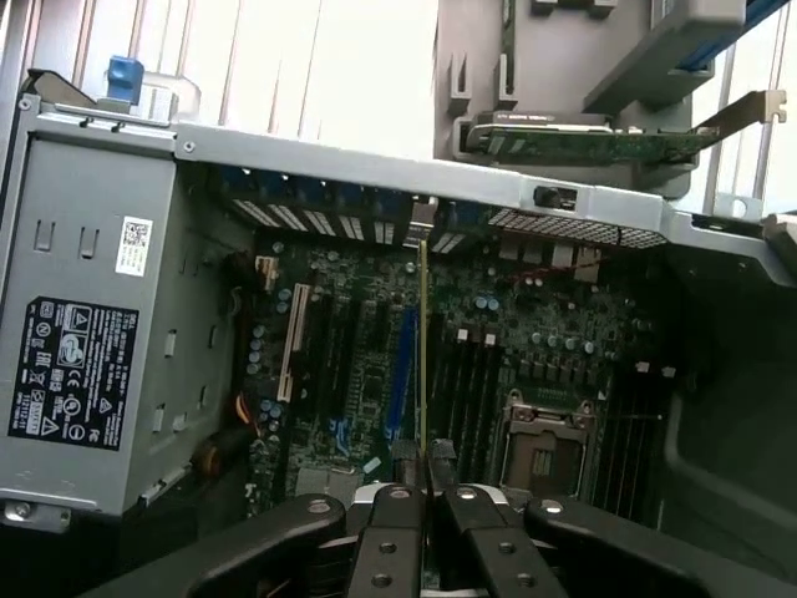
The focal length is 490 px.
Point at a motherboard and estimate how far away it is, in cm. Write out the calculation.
Pixel: (532, 327)
Endpoints: (247, 373), (612, 386)
Span in pixels = √((612 − 247)² + (386 − 373)²) = 365 px
Actual span ≈ 27.4 cm
Depth = focal length × actual span / span in pixels = 490 × 27.4 / 365 = 36.8 cm
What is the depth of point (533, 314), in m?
0.372
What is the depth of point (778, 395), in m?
0.278
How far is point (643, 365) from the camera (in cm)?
35.4
